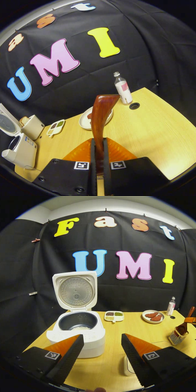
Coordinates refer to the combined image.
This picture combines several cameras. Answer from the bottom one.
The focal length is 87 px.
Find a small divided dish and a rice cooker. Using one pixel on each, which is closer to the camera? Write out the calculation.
Small divided dish: pixel (113, 316), depth ≈ 69.3 cm
Rice cooker: pixel (77, 332), depth ≈ 28.0 cm
Comparison: 28.0 < 69.3
Closer to the camera: rice cooker
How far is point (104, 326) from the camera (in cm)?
57.2
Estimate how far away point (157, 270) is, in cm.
66.5
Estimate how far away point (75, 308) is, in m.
0.500
